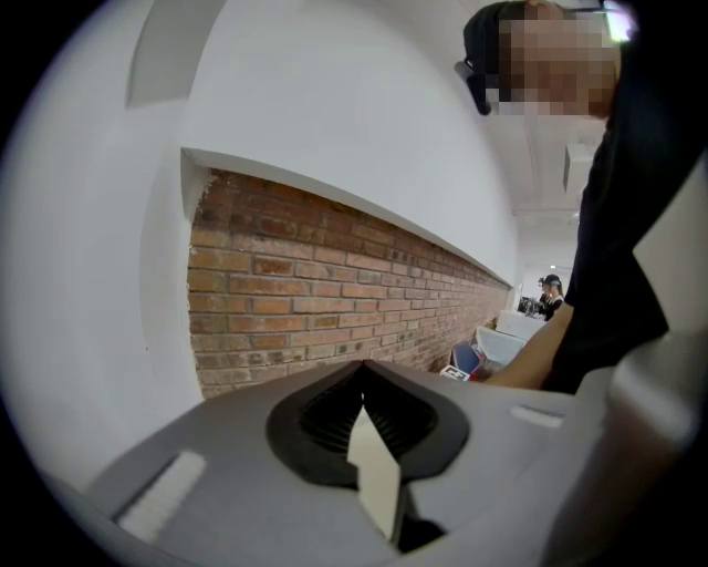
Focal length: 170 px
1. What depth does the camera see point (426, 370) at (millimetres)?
approximately 1112 mm
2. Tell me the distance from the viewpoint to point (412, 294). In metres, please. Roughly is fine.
approximately 0.84 m
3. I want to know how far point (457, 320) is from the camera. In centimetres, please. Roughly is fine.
approximately 129 cm
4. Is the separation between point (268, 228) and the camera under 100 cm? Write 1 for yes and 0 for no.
1
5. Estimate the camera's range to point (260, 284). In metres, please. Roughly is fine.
approximately 0.44 m
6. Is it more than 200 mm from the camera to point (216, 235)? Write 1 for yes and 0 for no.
1
